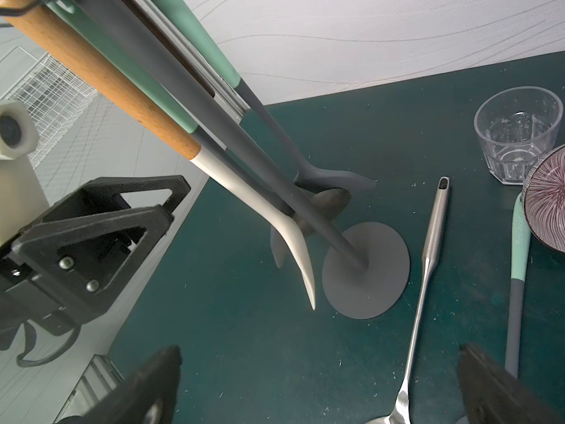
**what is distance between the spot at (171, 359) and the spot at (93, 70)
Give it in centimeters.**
16.5 cm

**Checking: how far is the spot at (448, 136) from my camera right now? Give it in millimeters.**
439 mm

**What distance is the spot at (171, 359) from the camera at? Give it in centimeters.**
9.8 cm

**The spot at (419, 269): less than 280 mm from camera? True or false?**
False

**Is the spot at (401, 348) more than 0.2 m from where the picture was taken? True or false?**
True

